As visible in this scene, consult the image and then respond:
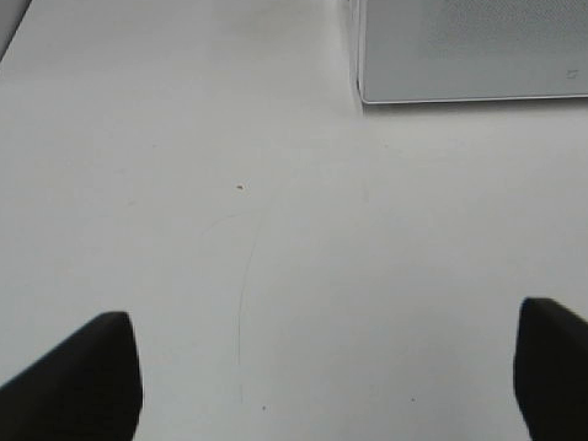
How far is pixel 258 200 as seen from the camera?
0.48 metres

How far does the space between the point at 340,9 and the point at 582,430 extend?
61.4 centimetres

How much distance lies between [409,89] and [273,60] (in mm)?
153

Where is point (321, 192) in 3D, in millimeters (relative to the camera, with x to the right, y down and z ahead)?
(22, -23, 483)

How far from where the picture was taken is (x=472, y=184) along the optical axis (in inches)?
18.84

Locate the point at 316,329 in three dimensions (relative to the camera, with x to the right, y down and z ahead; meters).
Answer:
(0.015, 0.073, 0.405)

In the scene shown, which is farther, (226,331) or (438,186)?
(438,186)

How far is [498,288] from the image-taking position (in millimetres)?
416

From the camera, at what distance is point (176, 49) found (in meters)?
0.62

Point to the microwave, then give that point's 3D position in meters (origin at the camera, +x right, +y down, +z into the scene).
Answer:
[538,27], at (0.190, -0.150, 0.463)

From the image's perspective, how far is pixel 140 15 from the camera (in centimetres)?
66.1

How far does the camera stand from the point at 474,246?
44.0cm

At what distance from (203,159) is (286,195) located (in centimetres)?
8.3

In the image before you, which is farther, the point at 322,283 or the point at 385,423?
the point at 322,283

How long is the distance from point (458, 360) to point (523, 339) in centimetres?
28.1

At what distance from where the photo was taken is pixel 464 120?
52.6 cm

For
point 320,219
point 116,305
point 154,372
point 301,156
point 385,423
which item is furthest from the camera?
point 301,156

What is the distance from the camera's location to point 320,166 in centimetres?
50.2
